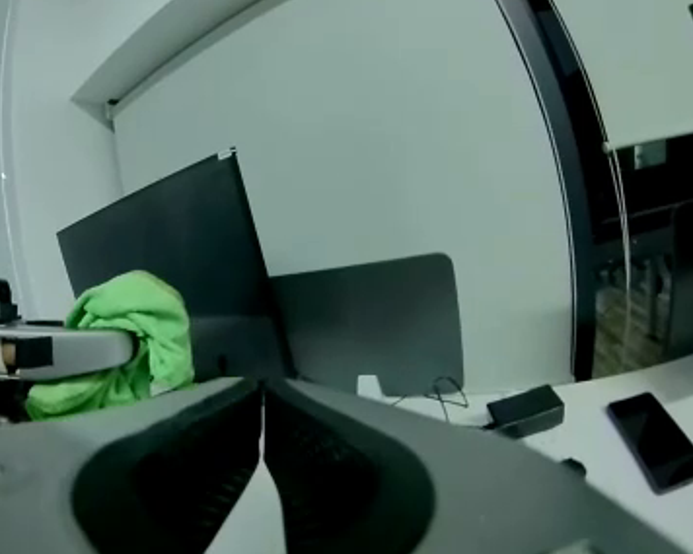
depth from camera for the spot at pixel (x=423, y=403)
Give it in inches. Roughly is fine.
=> 20 in.
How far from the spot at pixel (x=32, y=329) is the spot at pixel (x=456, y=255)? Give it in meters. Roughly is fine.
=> 0.68 m.
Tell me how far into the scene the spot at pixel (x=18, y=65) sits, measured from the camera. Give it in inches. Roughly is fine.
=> 17 in.
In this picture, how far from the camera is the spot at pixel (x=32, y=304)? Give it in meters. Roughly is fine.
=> 0.57 m.
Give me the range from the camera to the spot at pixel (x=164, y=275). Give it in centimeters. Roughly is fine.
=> 44 cm.
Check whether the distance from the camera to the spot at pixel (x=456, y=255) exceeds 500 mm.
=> Yes.
